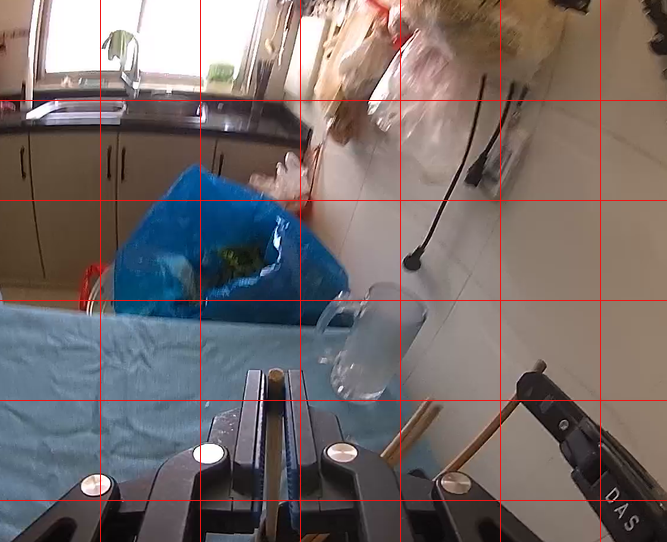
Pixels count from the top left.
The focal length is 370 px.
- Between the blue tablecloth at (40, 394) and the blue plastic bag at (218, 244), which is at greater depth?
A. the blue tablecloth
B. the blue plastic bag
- B
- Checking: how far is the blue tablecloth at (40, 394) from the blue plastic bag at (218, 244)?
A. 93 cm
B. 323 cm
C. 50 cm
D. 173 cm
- C
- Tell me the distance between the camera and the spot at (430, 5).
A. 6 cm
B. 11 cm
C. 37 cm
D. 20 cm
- C
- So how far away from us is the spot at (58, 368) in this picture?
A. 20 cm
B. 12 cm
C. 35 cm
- C
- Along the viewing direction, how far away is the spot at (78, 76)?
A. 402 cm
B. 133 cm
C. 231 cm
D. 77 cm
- B
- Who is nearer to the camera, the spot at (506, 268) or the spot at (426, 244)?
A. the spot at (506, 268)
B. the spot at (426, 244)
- A
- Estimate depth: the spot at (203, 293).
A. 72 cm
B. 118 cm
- A
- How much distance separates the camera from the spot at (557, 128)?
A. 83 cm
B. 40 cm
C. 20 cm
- B
